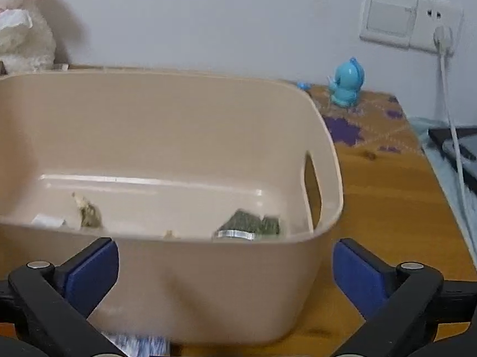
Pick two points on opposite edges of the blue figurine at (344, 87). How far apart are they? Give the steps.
True size ≈ 7.6 cm
Edges: (339, 106), (353, 58)
Size in pixels = √((353 - 339)² + (106 - 58)²) = 50 px
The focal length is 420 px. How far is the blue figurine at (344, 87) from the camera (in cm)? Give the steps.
Depth = focal length × true size / size in pixels = 420 × 7.6 / 50 = 63.8 cm
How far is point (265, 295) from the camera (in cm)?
22.2
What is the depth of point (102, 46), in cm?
69.2
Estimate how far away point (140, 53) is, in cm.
69.2
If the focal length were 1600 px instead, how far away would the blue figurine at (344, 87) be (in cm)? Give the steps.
Depth = focal length × true size / size in pixels = 1600 × 7.6 / 50 = 243.2 cm
